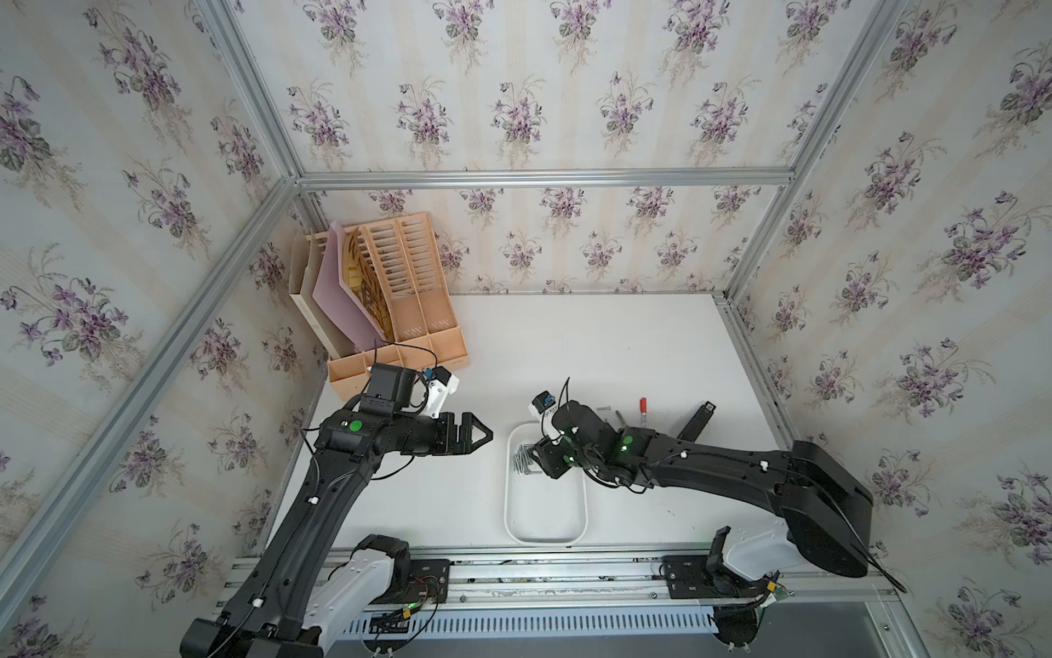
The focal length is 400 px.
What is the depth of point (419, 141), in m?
0.93
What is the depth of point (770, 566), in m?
0.57
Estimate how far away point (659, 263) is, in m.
1.21
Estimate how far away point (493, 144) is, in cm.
93.5
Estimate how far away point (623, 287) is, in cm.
126.1
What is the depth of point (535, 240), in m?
1.14
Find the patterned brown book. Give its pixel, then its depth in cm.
(361, 278), 99.4 cm
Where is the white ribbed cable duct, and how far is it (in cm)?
(645, 622), 71.4 cm
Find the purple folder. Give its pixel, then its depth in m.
(332, 294), 0.856 m
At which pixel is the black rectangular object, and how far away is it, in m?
(693, 429), 0.947 m
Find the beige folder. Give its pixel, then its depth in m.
(304, 273), 0.842 m
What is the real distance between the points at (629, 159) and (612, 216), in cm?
16.2
